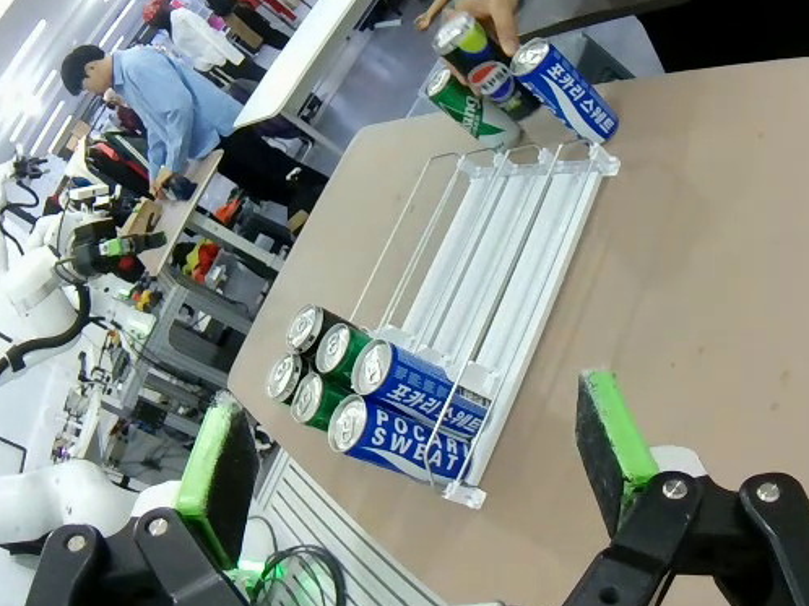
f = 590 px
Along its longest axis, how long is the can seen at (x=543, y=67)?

13.8 centimeters.

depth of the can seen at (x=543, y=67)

57.9 centimeters.

